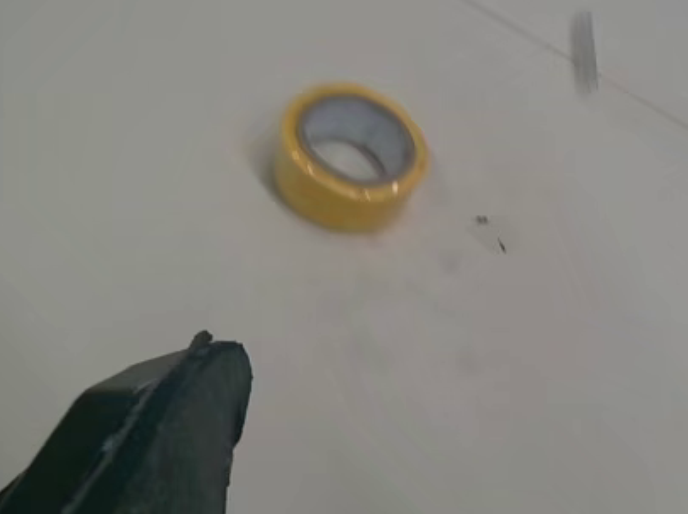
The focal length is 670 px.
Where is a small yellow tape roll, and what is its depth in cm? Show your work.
Pixel: (342, 112)
Endpoints: (282, 126), (411, 190)
Size in the image = sqrt((411 - 282)^2 + (190 - 126)^2) = 144 px
Real size: about 4.3 cm
Distance from the camera = focal length * real size / size in the image = 670 * 4.3 / 144 = 20.0 cm
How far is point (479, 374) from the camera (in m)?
0.203
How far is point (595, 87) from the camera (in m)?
0.311
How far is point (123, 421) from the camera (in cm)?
6.6
